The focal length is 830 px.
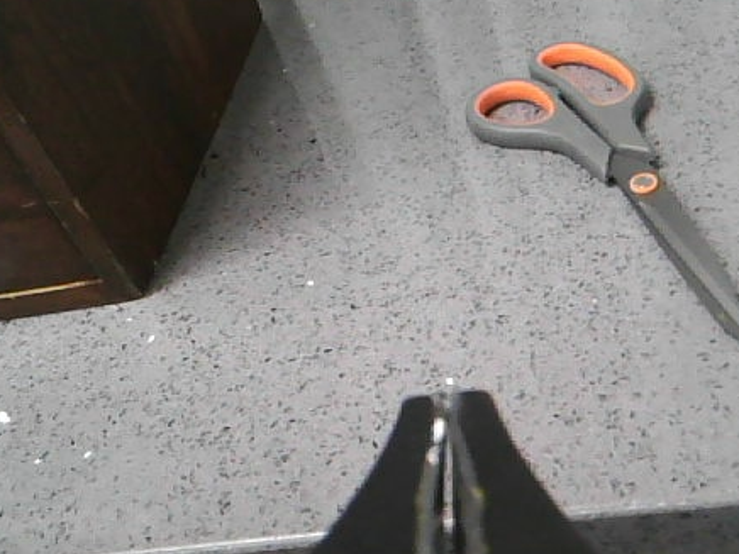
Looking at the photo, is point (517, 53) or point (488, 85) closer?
point (488, 85)

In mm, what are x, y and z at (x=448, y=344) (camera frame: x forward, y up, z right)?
(300, -24, 28)

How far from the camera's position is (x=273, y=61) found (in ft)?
1.642

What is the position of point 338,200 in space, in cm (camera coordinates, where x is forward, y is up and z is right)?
(38.2, 3.5, -1.4)

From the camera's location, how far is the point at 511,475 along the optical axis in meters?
0.089

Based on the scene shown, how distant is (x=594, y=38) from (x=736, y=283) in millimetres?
188

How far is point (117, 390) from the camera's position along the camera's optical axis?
0.335 metres

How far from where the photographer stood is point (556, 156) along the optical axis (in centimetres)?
35.7

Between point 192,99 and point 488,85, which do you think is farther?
point 192,99

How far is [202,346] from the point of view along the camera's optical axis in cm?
33.8

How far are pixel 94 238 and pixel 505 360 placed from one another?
17.5 cm

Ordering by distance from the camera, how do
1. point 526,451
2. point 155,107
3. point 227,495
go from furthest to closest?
1. point 155,107
2. point 227,495
3. point 526,451

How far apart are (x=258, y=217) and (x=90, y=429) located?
4.63 inches

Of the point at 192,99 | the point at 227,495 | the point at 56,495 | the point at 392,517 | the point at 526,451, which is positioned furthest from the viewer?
the point at 192,99

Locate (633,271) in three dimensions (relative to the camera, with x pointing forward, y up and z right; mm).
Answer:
(297, 2, 96)

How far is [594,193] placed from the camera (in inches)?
13.12

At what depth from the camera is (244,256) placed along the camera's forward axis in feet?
1.219

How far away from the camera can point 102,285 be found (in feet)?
1.198

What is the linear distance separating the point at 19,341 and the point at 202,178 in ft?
0.370

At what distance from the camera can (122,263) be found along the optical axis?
36.0 cm

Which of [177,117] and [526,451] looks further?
[177,117]

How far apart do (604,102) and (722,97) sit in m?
0.051

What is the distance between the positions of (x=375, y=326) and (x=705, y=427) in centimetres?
12.5
